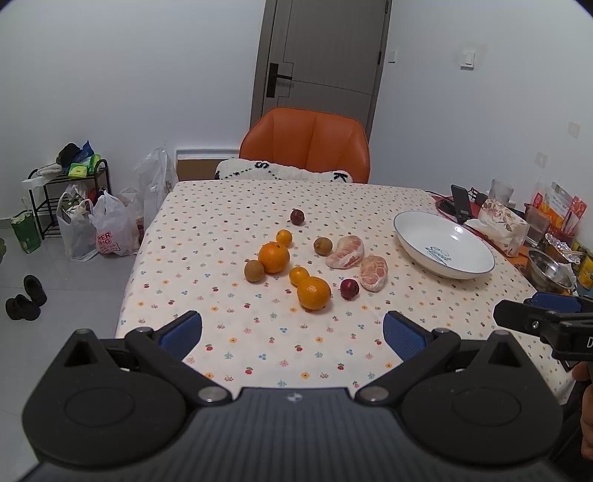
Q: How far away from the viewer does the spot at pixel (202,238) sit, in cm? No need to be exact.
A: 40
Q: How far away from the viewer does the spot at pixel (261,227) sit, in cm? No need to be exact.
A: 46
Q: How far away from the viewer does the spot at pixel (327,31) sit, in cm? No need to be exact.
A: 139
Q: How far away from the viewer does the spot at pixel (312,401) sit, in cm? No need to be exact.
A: 6
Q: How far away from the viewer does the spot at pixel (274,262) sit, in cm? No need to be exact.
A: 34
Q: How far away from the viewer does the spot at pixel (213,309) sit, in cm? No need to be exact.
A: 29
